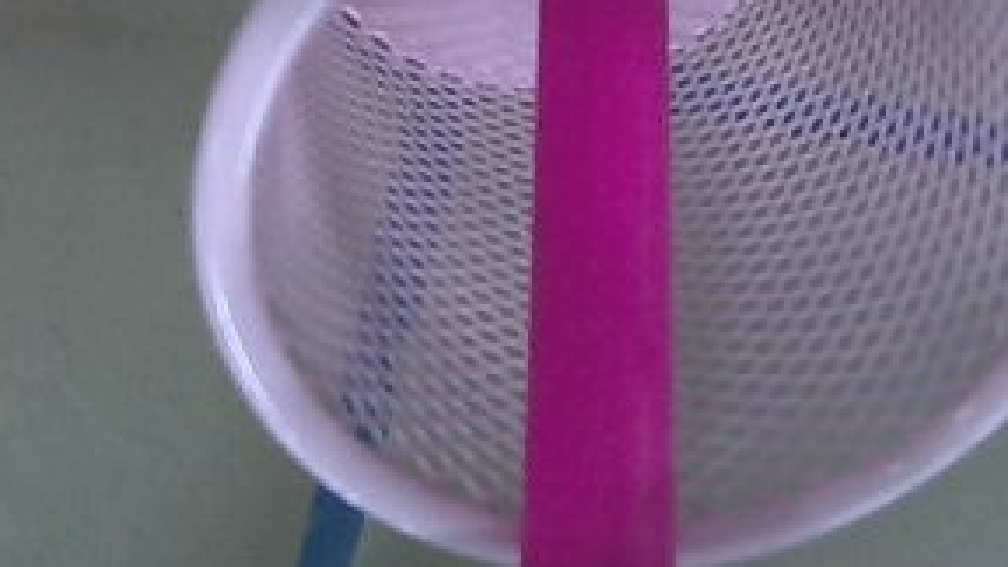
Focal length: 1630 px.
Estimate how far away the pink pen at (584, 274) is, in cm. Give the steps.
Actual size ≈ 1.4 cm
Edge pixels: (533, 274), (670, 274)
Size in pixels = 670 − 533 = 137 px
Distance = focal length × actual size / size in pixels = 1630 × 1.4 / 137 = 16.7 cm
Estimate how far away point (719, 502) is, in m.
0.176
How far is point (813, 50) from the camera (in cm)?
22.3
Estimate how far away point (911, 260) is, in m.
0.188
